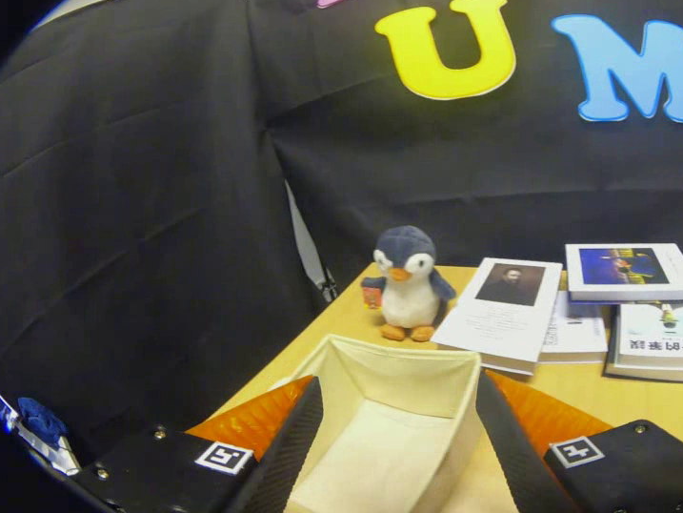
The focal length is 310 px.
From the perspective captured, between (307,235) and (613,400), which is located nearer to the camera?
(613,400)

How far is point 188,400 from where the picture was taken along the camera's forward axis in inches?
32.00

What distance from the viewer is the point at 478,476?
0.863 ft

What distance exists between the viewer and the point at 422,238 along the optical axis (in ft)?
1.626

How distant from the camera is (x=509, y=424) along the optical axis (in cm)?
8.5

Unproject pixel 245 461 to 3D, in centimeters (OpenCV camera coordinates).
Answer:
(-3.1, 6.5, 6.7)

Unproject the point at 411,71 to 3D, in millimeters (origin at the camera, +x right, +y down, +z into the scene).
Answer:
(144, -513, 619)

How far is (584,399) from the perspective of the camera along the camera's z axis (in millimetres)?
290

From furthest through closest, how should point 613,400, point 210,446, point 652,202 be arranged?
1. point 652,202
2. point 613,400
3. point 210,446

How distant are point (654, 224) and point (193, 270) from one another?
1.193 m

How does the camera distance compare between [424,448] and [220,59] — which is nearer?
[424,448]

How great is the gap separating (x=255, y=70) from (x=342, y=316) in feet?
2.903

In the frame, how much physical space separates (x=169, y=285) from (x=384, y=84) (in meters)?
0.822

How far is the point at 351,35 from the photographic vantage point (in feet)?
2.078

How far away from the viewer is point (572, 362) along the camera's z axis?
0.355 m

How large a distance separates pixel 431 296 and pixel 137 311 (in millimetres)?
733

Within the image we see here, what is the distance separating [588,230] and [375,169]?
0.591 meters

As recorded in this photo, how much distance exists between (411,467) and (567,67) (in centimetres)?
86.3

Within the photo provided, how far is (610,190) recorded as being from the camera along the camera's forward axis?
1.601ft

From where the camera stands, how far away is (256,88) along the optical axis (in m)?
0.828

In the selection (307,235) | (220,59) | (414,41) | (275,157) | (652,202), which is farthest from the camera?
(307,235)

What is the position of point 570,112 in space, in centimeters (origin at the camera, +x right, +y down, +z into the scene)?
(46.3, -36.0, 46.0)
